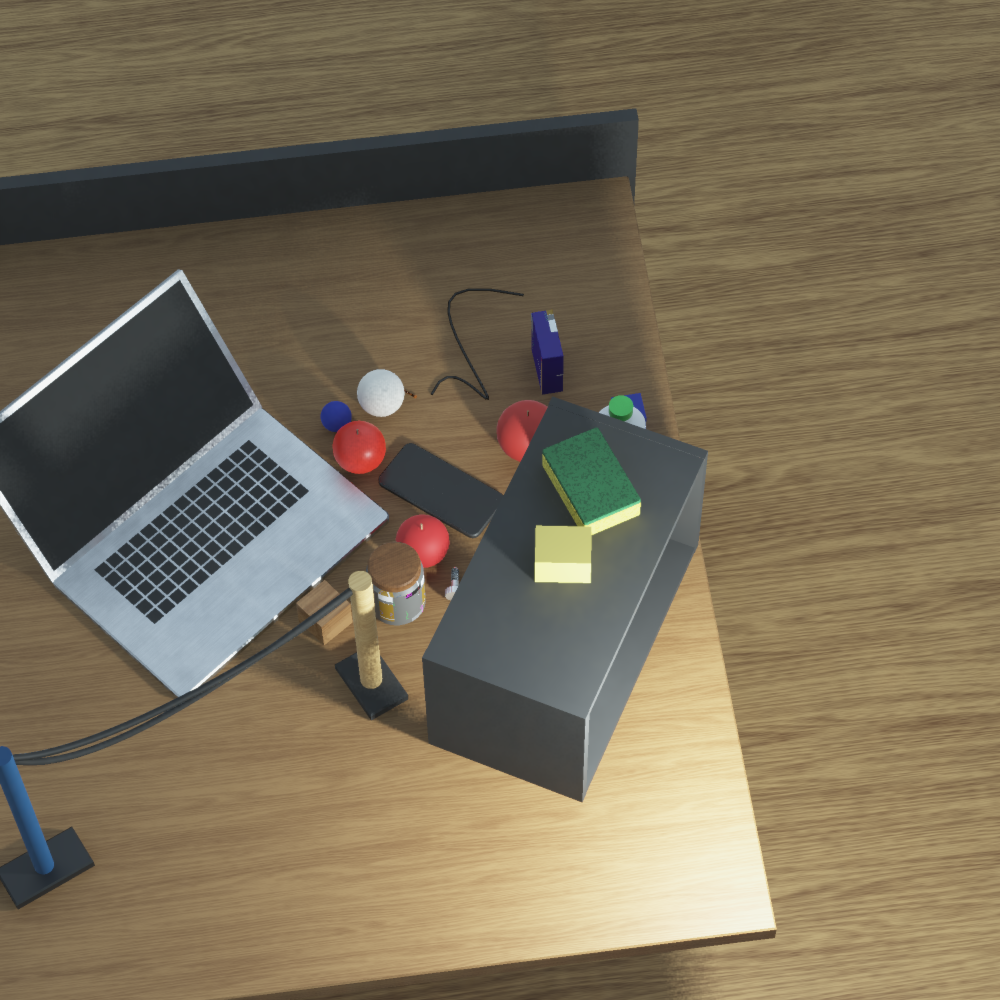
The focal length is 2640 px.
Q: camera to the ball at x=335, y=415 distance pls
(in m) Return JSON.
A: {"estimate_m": 3.36}
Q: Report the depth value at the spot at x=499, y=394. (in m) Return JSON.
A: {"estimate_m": 3.41}
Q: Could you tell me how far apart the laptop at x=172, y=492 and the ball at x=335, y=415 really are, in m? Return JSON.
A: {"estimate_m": 0.23}
